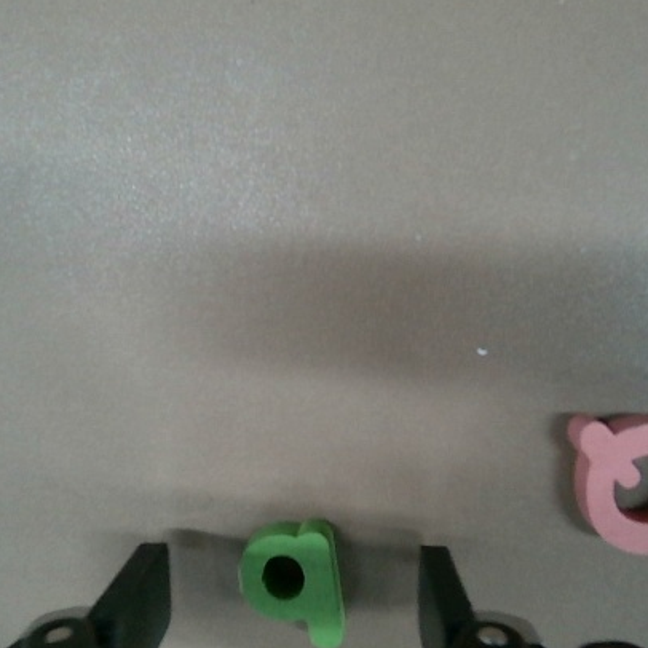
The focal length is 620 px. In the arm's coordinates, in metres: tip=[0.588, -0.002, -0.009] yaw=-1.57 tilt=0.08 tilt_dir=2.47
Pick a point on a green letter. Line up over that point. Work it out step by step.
Green letter: pixel (292, 583)
Spot straight below the gripper: (291, 594)
Error right in the picture ≈ 0.001 m
Error up in the picture ≈ 0.005 m
Picture right, in the arm's axes = (cos(yaw), sin(yaw)) = (cos(-1.57), sin(-1.57)) = (0.001, -1.000)
Picture up, in the arm's axes = (-sin(yaw), cos(yaw)) = (1.000, 0.001)
Move = error right × picture right + error up × picture up = 0.001 × (0.001, -1.000) + 0.005 × (1.000, 0.001) = (0.005, -0.001) m
Goal = tip + move = (0.588, -0.002) + (0.005, -0.001) = (0.593, -0.003) m
Length of the move = √(0.005² + (-0.001)²) = 0.005 m
Lined up before moving (within 0.02 m)? 0.005 < 0.02, so yes
